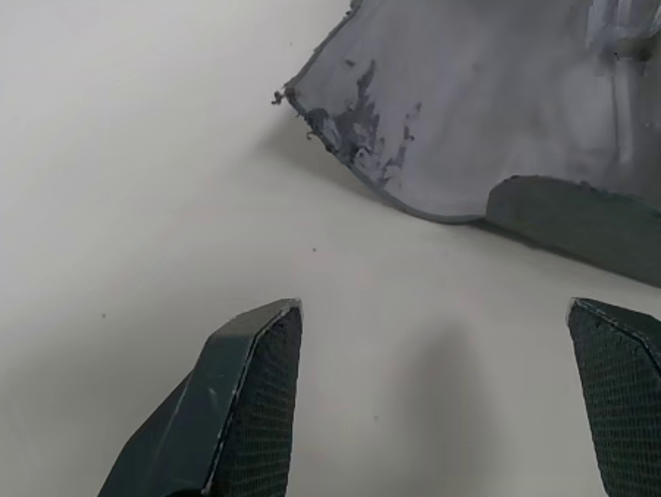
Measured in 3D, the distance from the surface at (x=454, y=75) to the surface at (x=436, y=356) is 9.5 centimetres.
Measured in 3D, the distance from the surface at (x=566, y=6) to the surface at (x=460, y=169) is 8.0 centimetres.
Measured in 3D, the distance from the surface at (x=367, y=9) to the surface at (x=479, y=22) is 4.7 centimetres.
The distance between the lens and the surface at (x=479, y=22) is 19.4 centimetres.
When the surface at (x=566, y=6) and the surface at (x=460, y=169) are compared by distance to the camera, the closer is the surface at (x=460, y=169).
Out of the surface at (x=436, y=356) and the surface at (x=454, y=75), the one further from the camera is the surface at (x=454, y=75).
